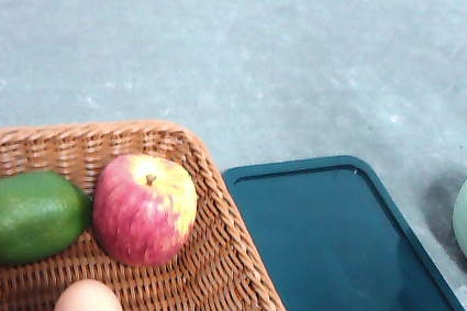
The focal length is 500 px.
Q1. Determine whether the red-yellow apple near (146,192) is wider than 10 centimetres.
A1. No

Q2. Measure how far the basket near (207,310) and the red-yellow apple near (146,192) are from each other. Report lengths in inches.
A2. 3.7 inches

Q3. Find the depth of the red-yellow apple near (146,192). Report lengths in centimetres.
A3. 31.6 centimetres

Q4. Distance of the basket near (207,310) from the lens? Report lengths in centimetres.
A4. 34.7 centimetres

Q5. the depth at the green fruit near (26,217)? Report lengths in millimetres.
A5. 312 millimetres

